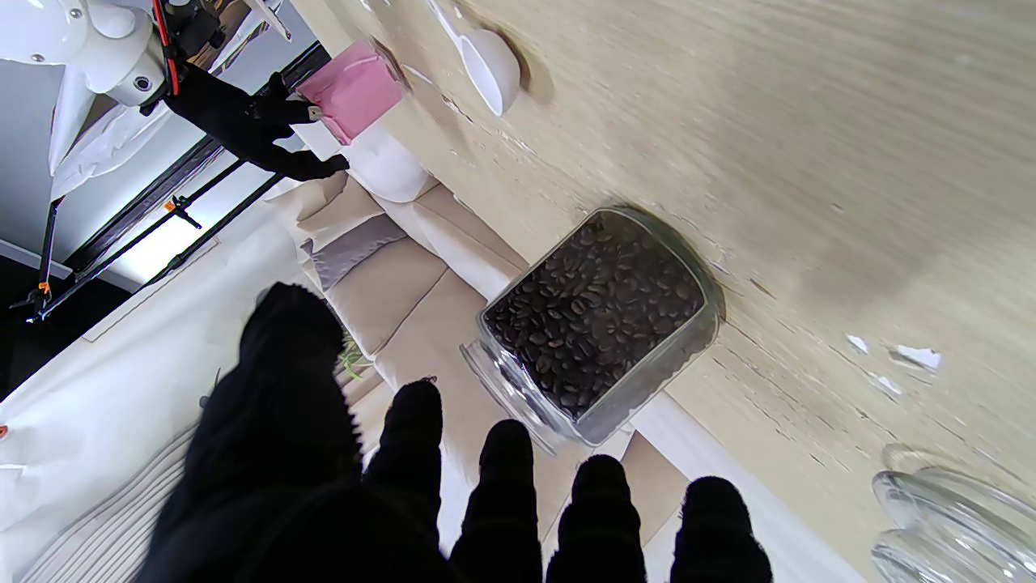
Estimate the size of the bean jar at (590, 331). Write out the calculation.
Physical size ≈ 14.5 cm
Endpoints: (506, 408), (687, 245)
Apparent size = √((687 − 506)² + (408 − 245)²) = 244 px
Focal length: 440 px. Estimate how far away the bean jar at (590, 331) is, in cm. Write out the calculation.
Distance = focal length × physical size ÷ apparent size = 440 × 14.5 ÷ 244 = 26.1 cm
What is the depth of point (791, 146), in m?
0.146
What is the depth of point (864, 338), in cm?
19.0
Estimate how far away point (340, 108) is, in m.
0.484
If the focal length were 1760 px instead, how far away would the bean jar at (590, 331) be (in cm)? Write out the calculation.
Distance = focal length × physical size ÷ apparent size = 1760 × 14.5 ÷ 244 = 104.6 cm
